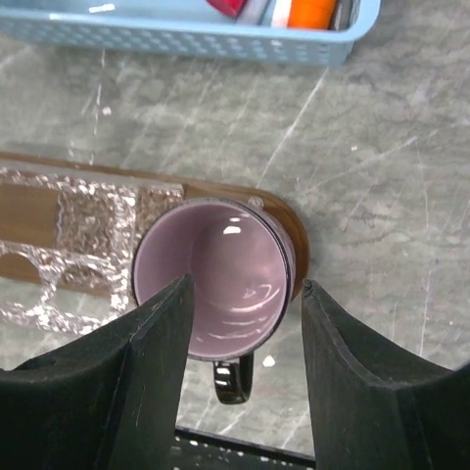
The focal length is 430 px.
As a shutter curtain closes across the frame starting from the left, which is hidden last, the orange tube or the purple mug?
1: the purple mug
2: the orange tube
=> 2
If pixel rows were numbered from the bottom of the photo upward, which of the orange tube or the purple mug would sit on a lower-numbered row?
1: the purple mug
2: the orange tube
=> 1
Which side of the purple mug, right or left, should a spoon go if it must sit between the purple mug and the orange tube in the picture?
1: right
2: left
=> 1
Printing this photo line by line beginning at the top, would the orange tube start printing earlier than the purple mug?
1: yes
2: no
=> 1
